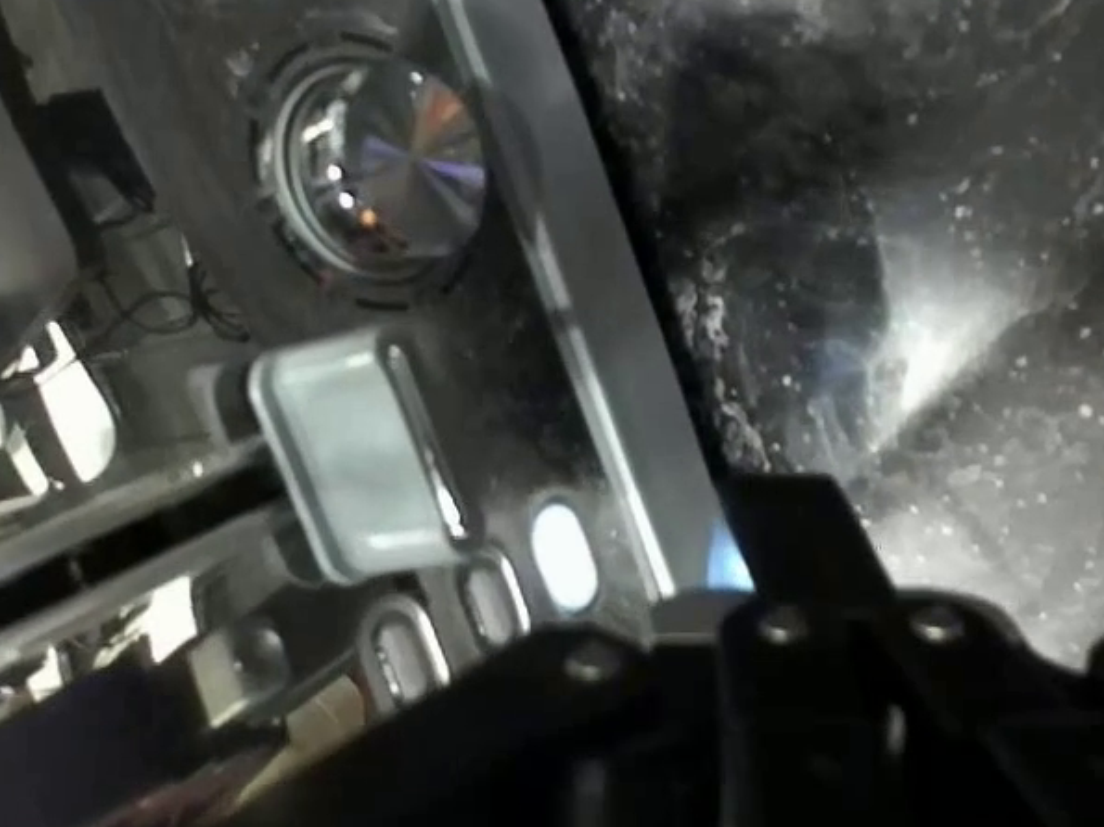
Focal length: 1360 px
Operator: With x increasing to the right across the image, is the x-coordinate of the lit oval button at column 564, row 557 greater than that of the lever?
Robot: yes
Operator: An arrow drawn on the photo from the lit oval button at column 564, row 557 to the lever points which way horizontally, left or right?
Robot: left
